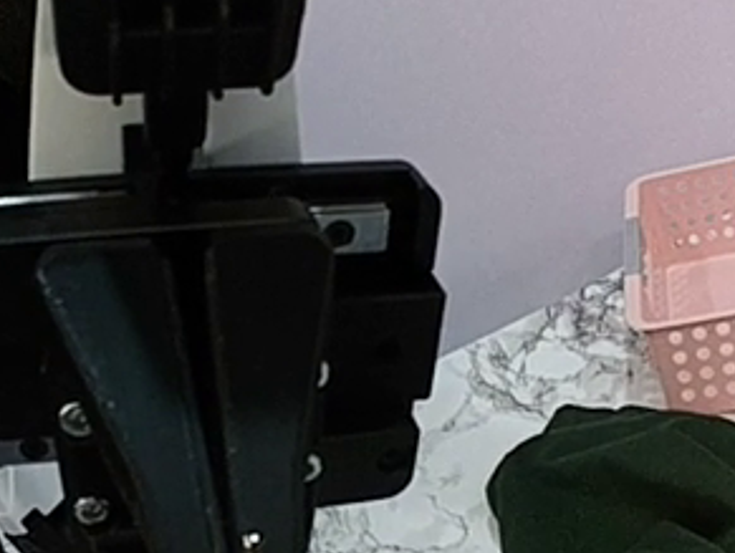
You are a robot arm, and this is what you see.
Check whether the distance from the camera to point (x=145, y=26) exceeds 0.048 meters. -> yes
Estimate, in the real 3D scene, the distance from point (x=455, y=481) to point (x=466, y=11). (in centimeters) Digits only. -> 35.6
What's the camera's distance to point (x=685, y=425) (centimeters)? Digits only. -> 48.7
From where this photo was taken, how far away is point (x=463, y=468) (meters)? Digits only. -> 0.579
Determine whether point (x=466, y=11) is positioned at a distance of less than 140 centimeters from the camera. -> yes
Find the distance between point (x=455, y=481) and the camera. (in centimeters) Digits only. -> 56.9
